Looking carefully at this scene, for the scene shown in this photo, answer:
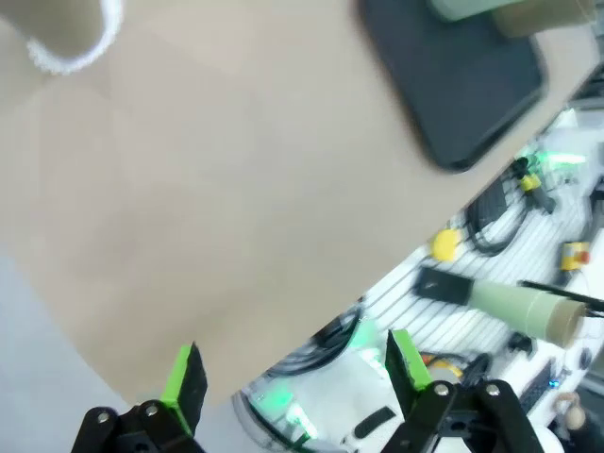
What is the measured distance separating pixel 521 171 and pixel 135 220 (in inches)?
28.09

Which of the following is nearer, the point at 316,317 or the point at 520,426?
the point at 520,426

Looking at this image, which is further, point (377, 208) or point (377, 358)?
point (377, 358)

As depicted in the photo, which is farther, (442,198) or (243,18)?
(442,198)

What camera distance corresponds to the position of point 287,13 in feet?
0.96

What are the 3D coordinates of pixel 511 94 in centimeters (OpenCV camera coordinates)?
(31.0, -20.2, 41.0)

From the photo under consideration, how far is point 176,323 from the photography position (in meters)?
0.30

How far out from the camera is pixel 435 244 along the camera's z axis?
0.57 meters

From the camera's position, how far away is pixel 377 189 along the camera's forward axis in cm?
36.0

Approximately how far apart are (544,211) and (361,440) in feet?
2.23

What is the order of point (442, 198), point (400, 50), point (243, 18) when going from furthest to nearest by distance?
point (442, 198), point (400, 50), point (243, 18)

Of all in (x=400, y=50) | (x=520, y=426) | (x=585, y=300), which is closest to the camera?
(x=520, y=426)

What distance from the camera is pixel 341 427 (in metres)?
0.40

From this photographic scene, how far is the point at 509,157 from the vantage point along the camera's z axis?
0.42 m

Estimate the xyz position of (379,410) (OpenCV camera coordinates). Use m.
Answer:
(0.098, 0.225, 0.383)

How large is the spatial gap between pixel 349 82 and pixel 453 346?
583mm

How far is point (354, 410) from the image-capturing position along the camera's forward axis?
0.40 m

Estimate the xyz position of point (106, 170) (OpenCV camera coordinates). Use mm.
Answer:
(-172, -54, 263)

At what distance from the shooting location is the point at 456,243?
0.59m

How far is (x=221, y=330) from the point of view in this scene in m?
0.32

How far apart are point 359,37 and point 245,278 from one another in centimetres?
27.9

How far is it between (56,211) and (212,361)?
0.21 m

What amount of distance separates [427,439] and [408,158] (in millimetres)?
338
